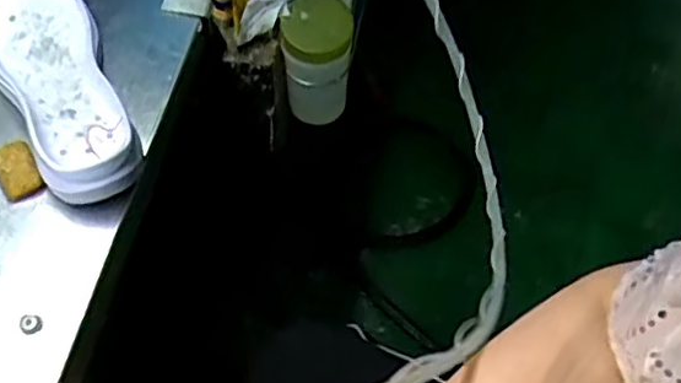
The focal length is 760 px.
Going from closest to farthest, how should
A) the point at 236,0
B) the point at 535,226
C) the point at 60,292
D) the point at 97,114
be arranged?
the point at 60,292
the point at 97,114
the point at 236,0
the point at 535,226

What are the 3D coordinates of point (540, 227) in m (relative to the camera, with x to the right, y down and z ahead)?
(0.452, 0.081, 1.753)

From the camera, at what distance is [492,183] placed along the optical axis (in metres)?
0.506

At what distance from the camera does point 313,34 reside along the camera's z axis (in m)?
0.749

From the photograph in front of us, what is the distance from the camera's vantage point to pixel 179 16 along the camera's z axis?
72.5cm

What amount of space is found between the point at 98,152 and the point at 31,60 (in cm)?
12.9

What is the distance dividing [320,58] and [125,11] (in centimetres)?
19.9

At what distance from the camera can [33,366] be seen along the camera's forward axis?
53.9 cm

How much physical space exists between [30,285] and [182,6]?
1.012 ft

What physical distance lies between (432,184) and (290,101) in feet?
2.059

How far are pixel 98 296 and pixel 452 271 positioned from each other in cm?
99.9

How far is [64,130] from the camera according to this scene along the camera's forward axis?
24.43 inches

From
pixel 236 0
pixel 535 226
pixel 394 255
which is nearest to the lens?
pixel 236 0

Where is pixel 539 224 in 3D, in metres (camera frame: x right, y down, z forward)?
(0.446, 0.072, 1.740)

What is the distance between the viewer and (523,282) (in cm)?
151.5

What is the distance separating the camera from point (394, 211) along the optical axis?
142.7cm

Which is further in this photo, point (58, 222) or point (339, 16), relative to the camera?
point (339, 16)

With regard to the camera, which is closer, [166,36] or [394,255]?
[166,36]

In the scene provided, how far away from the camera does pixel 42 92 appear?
2.121 feet

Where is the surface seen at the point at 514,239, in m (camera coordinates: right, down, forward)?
(0.388, 0.107, 1.725)

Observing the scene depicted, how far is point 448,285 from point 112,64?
952 millimetres

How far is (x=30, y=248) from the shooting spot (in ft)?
1.910
